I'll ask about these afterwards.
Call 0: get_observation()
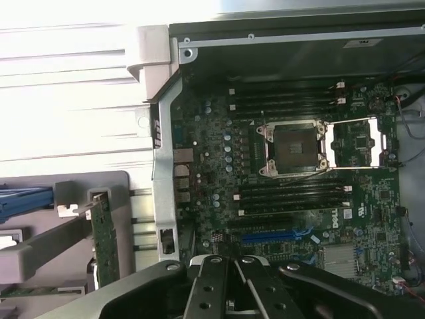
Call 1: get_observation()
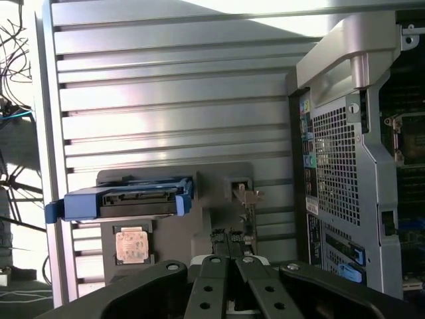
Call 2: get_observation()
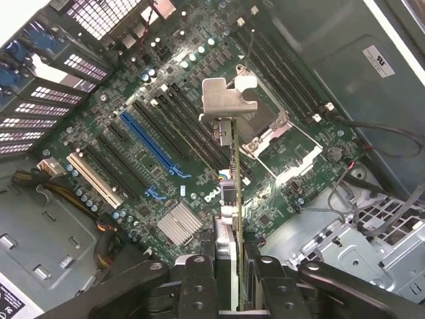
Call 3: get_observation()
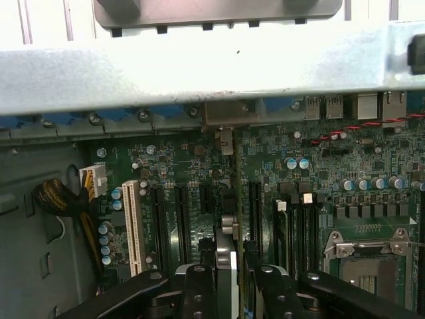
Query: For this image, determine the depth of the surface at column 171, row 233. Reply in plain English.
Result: It's about 0.224 m away.
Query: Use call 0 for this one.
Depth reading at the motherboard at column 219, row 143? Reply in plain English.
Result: 0.350 m, roughly.
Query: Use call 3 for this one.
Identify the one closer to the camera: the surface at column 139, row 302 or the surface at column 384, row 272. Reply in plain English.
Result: That would be the surface at column 139, row 302.
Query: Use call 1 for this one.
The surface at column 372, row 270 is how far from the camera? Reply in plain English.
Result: Roughly 0.219 m from the viewpoint.
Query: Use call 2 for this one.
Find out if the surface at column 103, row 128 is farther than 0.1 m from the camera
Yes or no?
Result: yes
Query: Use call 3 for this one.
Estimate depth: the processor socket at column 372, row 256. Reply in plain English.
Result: Approximately 0.222 m.
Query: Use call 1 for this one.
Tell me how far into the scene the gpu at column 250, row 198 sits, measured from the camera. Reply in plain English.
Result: About 0.248 m.
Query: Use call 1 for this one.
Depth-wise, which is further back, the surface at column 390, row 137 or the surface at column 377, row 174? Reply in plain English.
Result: The more distant is the surface at column 390, row 137.
